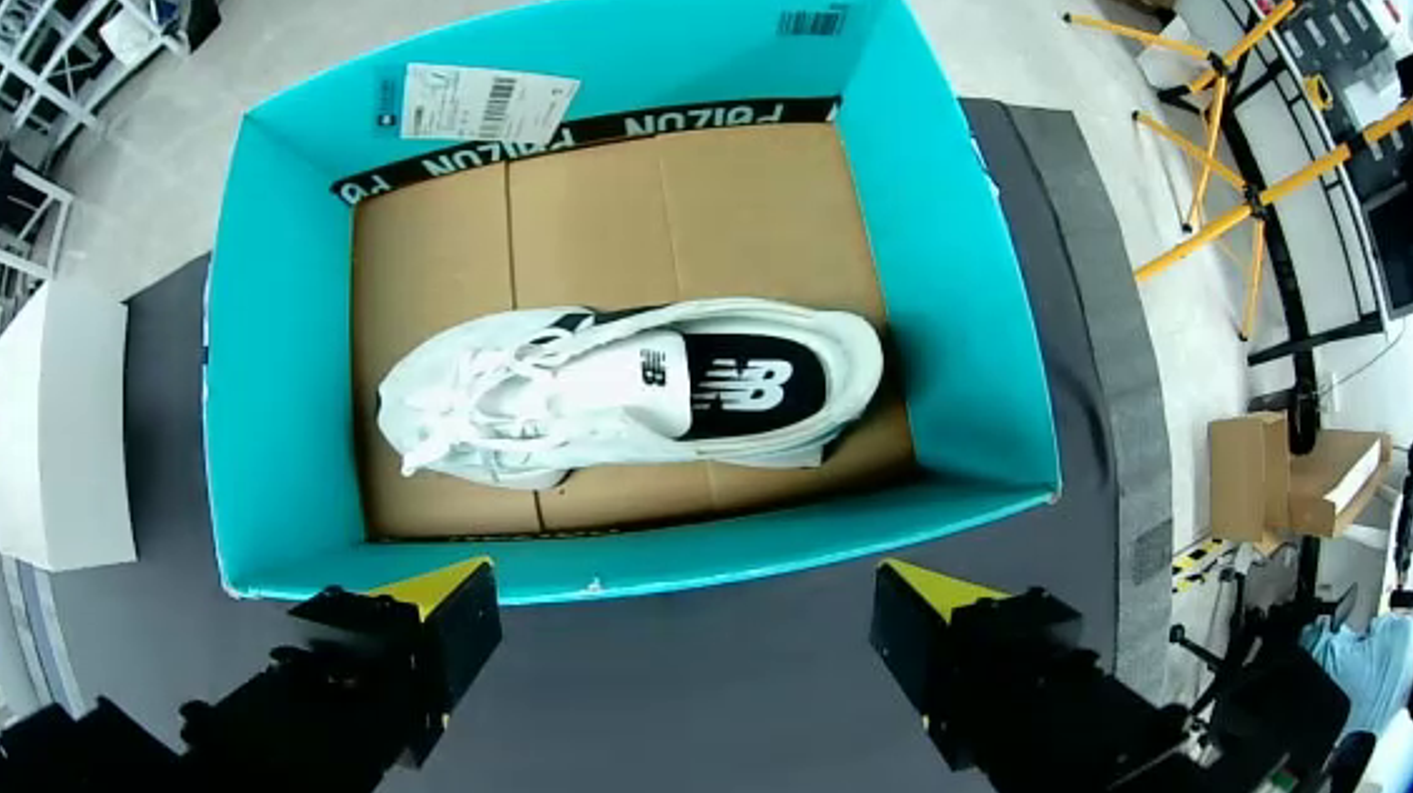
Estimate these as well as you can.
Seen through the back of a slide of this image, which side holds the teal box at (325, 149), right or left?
right

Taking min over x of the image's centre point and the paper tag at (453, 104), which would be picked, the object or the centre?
the object

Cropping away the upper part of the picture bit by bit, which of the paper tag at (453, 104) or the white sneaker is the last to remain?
the white sneaker

